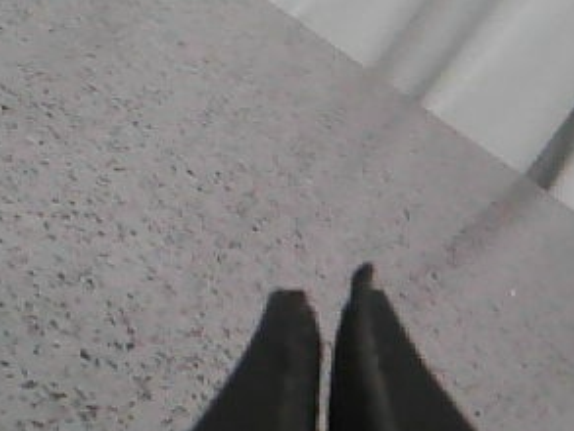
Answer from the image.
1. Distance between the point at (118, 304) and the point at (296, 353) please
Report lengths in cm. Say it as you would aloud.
Eighteen centimetres.
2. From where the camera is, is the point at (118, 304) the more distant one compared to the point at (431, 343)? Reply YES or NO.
NO.
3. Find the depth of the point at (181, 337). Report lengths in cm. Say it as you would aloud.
Twenty-eight centimetres.
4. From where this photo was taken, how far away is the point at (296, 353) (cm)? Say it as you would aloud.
Ten centimetres.
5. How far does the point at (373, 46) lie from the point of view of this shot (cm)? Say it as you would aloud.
Sixty-two centimetres.
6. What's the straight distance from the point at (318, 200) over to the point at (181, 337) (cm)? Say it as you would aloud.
Fourteen centimetres.
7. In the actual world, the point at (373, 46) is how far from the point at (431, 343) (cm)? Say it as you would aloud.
Twenty-nine centimetres.
